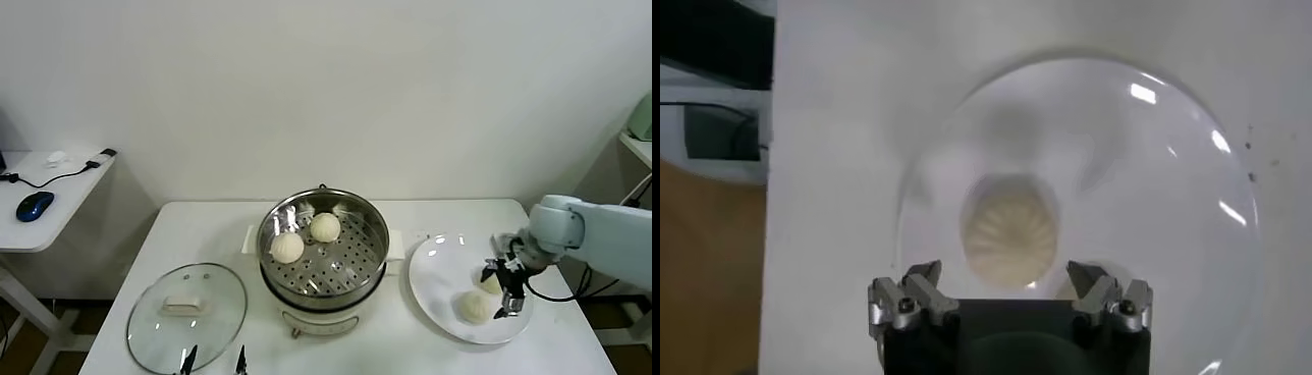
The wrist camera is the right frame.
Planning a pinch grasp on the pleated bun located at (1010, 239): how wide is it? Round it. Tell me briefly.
I'd estimate 8cm.
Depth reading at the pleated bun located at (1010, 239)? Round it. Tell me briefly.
Maybe 29cm.
